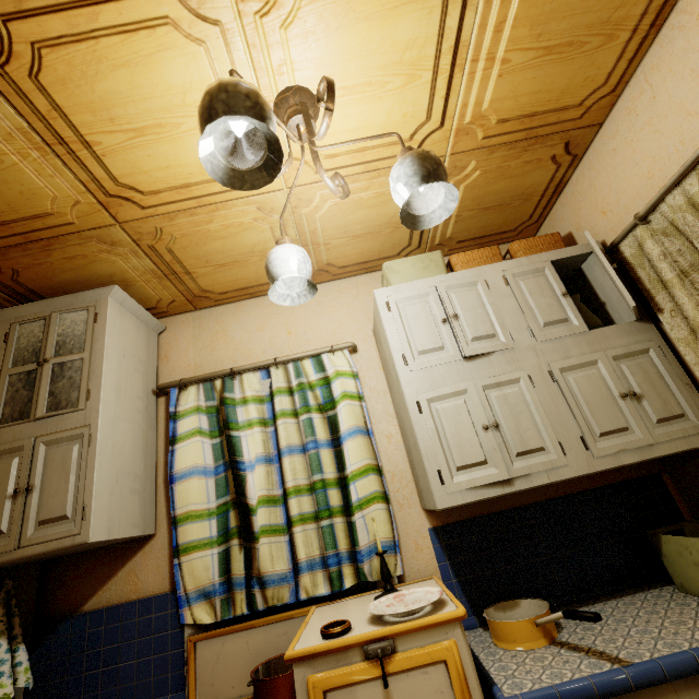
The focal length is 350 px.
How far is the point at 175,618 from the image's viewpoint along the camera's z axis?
68.1 inches

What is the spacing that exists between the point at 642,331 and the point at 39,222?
292cm

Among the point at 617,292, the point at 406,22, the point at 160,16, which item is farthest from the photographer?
the point at 617,292

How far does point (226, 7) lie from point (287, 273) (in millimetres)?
841

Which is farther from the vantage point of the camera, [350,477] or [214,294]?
[214,294]

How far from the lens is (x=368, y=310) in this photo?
240 centimetres

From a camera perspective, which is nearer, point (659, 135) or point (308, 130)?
point (308, 130)

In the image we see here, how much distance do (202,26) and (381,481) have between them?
202cm

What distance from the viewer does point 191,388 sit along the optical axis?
7.14ft

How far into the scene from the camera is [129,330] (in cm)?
208

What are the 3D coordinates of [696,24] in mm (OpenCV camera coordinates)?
(1312, -1229, 1322)

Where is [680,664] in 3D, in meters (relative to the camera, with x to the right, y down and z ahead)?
(1.02, 0.97, 1.07)

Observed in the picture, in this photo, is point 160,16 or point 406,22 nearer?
point 160,16

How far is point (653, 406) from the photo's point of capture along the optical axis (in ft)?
5.11

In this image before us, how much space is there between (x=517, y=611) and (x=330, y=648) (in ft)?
3.14

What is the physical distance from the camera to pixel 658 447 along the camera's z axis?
1.50m

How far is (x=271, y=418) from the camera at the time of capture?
6.92 ft

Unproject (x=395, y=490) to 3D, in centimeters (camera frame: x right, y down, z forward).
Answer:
(26, 78, 193)

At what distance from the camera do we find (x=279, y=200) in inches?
70.7

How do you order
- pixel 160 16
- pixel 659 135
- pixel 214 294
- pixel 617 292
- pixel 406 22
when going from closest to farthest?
pixel 160 16 → pixel 406 22 → pixel 659 135 → pixel 617 292 → pixel 214 294

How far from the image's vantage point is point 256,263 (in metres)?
2.19

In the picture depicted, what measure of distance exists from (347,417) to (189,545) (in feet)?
3.42

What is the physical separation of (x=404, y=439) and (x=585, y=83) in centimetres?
193
